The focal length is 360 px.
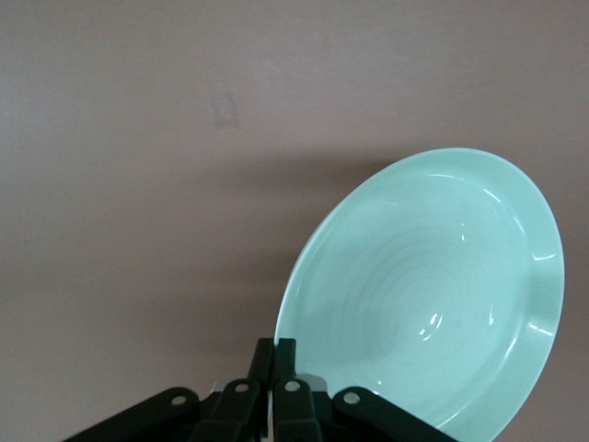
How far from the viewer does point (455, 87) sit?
11.07 inches

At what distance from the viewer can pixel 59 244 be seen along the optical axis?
361 millimetres

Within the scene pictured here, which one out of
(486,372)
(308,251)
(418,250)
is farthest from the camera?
(486,372)

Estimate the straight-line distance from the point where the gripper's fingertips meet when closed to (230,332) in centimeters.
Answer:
22.0

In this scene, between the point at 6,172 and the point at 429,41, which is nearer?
the point at 429,41

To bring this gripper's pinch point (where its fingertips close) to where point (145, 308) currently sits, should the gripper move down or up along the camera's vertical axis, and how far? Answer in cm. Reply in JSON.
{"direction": "down", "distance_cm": 2.6}

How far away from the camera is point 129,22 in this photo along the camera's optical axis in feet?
0.956

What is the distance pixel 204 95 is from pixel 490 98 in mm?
234

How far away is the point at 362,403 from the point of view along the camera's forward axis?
0.106 m

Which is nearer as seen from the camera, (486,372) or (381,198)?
(381,198)

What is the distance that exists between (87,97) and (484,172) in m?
0.323

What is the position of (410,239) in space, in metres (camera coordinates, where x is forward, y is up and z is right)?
(0.176, -0.007, 0.056)

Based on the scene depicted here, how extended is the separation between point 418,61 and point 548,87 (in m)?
0.103

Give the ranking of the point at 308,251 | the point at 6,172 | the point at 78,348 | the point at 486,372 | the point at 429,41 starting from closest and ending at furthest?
1. the point at 308,251
2. the point at 486,372
3. the point at 429,41
4. the point at 6,172
5. the point at 78,348

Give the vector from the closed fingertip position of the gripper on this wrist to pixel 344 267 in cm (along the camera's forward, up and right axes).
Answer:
(0.5, 4.2, 3.3)

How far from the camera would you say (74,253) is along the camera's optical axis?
36.3cm

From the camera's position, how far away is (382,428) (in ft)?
0.312

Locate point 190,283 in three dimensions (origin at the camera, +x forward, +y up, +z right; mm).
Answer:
(358, -58, -108)

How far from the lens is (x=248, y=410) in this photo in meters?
0.105

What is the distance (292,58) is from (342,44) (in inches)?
1.63

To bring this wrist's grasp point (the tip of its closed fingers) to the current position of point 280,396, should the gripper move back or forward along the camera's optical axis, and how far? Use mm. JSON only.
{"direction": "back", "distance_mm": 51}

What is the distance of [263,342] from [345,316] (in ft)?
0.142

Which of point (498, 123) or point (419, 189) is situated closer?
point (419, 189)

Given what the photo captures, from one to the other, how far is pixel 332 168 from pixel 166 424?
244 mm

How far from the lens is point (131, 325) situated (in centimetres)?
38.2

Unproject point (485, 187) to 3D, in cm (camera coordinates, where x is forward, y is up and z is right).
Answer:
(17.9, 1.9, 9.5)

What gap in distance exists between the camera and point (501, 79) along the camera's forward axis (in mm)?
276
